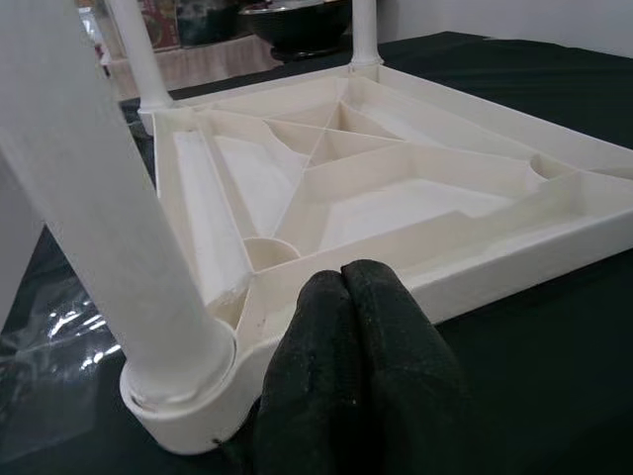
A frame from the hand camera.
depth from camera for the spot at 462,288 Roughly 6.7 inches.
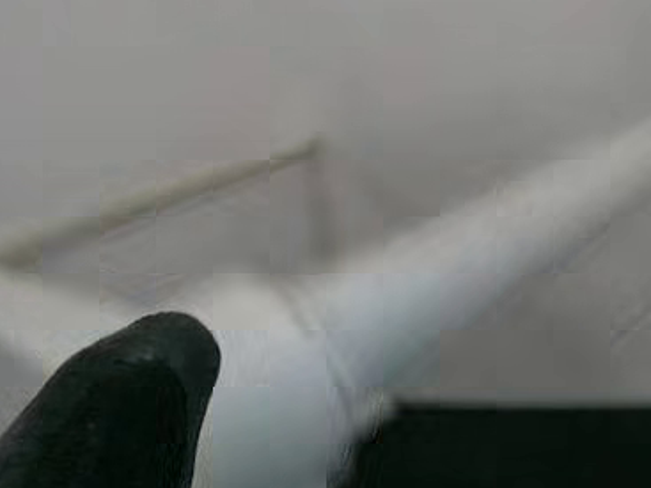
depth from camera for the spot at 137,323 Roughly 3.7 inches.
